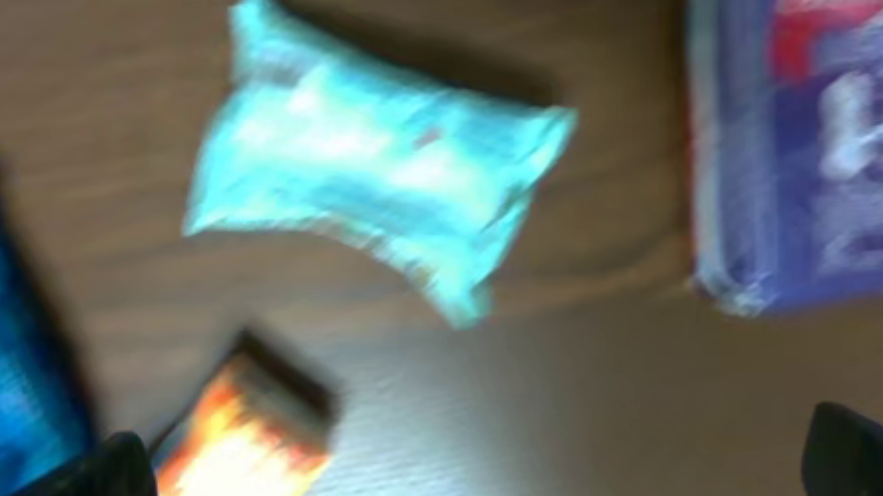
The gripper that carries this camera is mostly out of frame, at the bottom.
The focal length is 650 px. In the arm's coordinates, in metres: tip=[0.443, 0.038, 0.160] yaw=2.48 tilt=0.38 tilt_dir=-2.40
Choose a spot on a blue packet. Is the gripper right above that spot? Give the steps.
Blue packet: pixel (361, 154)
Where the gripper would land: (435, 304)
Error right in the image ≈ -0.026 m
Error up in the image ≈ 0.057 m
Image right, in the arm's axes = (cos(yaw), sin(yaw)) = (cos(2.48), sin(2.48)) = (-0.789, 0.614)
Image up, in the arm's axes = (-sin(yaw), cos(yaw)) = (-0.614, -0.789)
Move = error right × image right + error up × image up = -0.026 × (-0.789, 0.614) + 0.057 × (-0.614, -0.789) = (-0.014, -0.061) m
Goal = tip + move = (0.443, 0.038) + (-0.014, -0.061) = (0.429, -0.023) m
Length of the move = √((-0.014)² + (-0.061)²) = 0.063 m
Lined up (within 0.02 m)? 0.063 ≥ 0.02, so no
